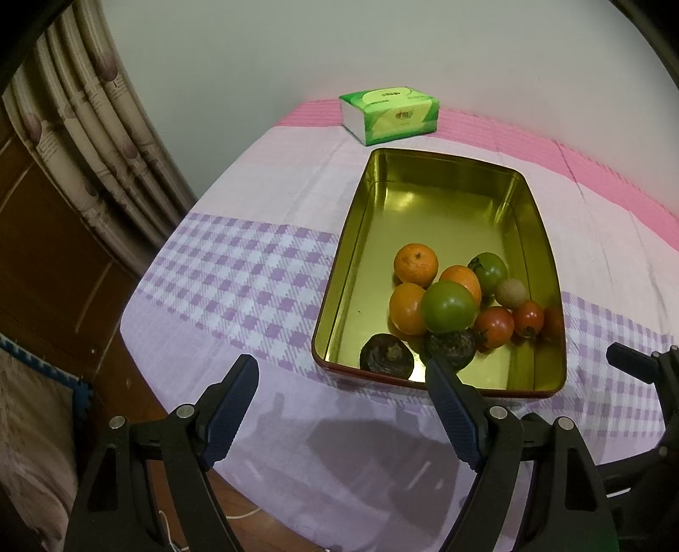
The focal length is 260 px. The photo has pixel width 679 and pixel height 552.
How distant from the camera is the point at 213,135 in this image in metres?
0.656

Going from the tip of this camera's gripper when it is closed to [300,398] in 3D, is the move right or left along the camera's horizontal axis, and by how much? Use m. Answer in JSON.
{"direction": "left", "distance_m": 0.030}

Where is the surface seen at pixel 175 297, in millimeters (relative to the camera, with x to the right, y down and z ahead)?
(-181, 11, 246)

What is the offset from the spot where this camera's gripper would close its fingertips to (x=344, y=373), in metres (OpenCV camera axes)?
(0.002, 0.015, 0.015)

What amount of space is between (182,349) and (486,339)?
0.263 metres

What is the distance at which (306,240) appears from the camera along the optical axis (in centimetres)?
25.8

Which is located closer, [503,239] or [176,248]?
[503,239]

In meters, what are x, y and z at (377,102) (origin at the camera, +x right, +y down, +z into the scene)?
(0.053, -0.262, 0.300)

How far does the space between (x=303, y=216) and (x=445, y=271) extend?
0.165 meters

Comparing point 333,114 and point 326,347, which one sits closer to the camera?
point 326,347

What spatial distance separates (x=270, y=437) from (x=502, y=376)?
0.185 m

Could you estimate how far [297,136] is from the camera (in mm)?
390

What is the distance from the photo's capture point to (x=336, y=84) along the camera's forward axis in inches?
17.20

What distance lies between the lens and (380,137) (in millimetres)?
336

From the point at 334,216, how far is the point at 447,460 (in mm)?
250

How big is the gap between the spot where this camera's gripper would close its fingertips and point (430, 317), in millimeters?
61

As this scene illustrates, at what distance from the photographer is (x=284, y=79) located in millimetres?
451

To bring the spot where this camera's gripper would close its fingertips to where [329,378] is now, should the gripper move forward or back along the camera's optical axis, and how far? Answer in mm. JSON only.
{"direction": "forward", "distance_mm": 57}

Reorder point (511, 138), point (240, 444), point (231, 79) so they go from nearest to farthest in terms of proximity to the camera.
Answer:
point (240, 444) < point (511, 138) < point (231, 79)

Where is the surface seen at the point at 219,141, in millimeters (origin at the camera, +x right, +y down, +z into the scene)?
(-385, -464, 673)

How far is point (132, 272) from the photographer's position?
799mm

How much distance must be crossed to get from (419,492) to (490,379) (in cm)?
10.0

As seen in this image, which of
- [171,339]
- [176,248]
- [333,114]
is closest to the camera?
[171,339]

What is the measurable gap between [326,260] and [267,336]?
87 millimetres

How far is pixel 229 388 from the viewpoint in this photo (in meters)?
0.085

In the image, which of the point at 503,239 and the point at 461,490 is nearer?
the point at 461,490

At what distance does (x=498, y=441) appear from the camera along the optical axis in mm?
56
